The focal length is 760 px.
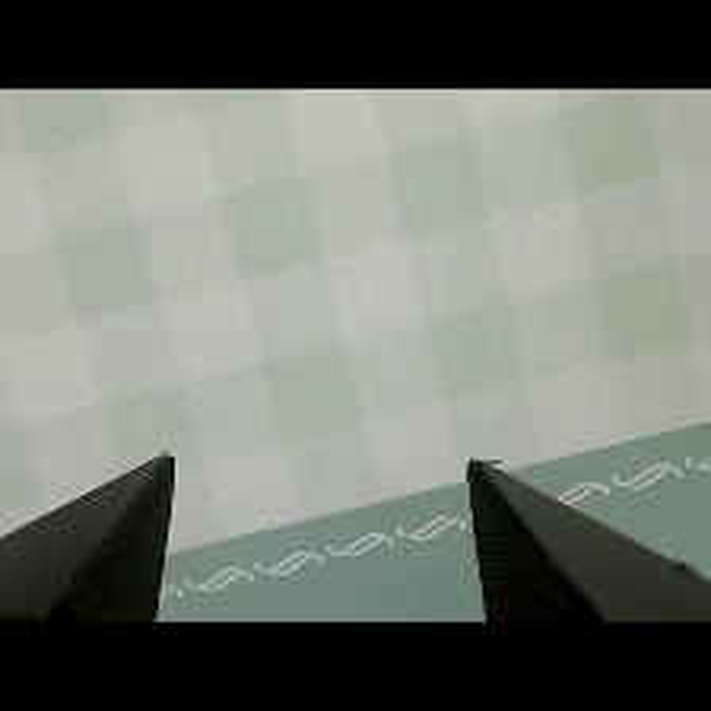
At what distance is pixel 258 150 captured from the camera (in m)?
0.341

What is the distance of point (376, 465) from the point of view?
0.358 m

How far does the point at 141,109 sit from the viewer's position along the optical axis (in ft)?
1.113

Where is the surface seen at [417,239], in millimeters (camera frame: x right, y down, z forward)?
(39, -58, 346)

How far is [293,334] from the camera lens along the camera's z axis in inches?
13.81

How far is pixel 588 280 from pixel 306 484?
0.527ft

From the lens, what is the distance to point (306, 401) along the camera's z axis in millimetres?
355

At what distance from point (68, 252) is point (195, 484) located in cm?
12.1

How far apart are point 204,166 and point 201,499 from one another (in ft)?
0.505

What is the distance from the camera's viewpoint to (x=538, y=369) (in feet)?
1.158

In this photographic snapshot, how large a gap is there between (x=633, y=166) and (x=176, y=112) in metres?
0.206

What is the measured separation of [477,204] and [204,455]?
17.0cm

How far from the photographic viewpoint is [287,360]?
352 mm

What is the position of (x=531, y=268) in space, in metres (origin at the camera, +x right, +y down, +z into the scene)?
(0.091, -0.045, 0.347)

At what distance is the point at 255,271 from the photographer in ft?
1.140

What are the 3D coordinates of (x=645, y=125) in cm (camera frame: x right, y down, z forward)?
(14.0, -10.8, 34.0)

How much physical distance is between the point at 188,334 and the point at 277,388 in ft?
0.157

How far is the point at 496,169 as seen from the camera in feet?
1.123
